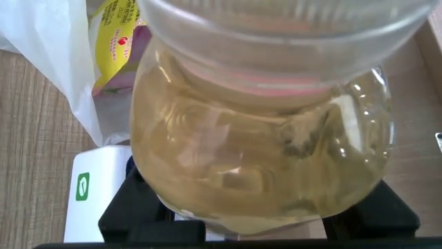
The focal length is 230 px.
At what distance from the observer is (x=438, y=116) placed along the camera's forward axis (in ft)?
0.692

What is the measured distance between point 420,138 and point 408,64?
7.4cm

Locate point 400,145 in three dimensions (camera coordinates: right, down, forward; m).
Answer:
(0.178, 0.020, 0.220)

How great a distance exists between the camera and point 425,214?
20.9 cm

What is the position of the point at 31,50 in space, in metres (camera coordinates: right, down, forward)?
(-0.125, -0.049, 0.148)

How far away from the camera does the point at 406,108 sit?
222 millimetres

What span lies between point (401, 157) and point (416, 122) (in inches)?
1.46

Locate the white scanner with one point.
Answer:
[89, 206]

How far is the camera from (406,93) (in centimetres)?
22.3

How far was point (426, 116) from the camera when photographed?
21.4cm

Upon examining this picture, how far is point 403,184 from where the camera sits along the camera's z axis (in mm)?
215

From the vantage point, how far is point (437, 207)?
206mm

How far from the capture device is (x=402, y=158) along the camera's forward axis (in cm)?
21.8
